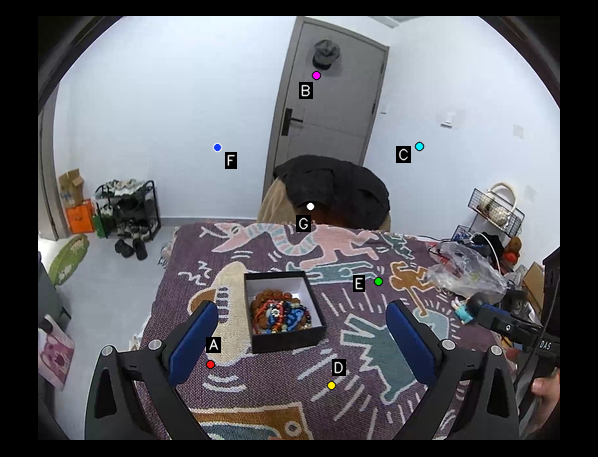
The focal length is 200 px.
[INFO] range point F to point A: 1598mm
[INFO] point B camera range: 1193mm
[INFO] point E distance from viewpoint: 446mm
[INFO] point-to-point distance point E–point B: 1617mm
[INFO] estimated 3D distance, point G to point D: 615mm
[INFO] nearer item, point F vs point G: Point G
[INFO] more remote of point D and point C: Point C
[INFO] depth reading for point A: 225mm
